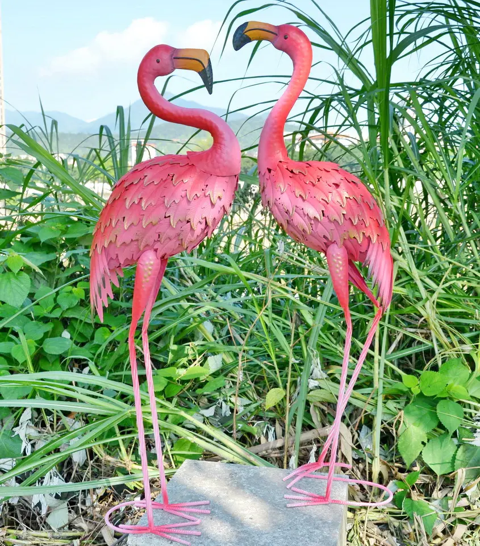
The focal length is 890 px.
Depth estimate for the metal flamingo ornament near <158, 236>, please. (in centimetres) 189 centimeters, roughly.
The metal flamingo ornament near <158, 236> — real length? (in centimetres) I'd guess 103 centimeters.
